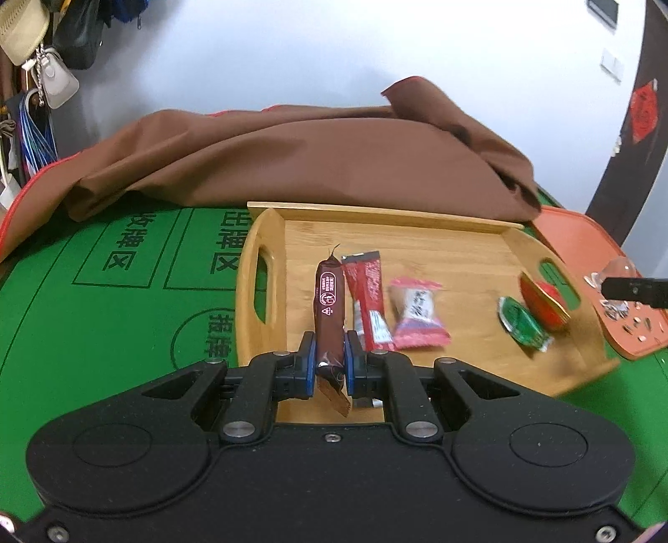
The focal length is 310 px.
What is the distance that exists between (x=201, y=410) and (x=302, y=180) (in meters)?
0.317

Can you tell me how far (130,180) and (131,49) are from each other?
66.6 centimetres

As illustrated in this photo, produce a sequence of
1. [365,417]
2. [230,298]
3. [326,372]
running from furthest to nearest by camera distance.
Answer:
[230,298]
[365,417]
[326,372]

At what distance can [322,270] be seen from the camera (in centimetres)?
16.7

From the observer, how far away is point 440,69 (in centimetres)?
74.2

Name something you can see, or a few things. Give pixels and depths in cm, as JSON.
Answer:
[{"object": "wooden tray", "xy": [418, 221], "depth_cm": 36.5}, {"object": "green packet", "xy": [521, 323], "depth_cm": 24.3}, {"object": "brown snack bar", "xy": [329, 303], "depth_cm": 15.5}, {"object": "brown cloth", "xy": [313, 163], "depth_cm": 36.3}, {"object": "pink candy", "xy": [418, 313], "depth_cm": 23.2}, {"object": "red stick packet", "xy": [369, 300], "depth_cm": 24.7}]

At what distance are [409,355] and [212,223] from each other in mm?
255

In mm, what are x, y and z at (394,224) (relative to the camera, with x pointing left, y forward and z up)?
(-73, 364, 45)

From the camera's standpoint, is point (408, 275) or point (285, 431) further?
point (408, 275)

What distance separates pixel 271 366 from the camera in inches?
3.77

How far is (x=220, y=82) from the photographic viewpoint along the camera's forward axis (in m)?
0.707

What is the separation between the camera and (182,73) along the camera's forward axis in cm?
66.7

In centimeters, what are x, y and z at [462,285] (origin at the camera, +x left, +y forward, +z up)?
(-13.4, 30.1, -2.3)

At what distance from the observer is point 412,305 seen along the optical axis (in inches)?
9.31

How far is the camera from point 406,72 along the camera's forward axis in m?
0.746

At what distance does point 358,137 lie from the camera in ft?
1.343

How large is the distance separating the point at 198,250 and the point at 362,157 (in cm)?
24.0

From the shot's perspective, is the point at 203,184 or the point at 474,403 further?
the point at 203,184
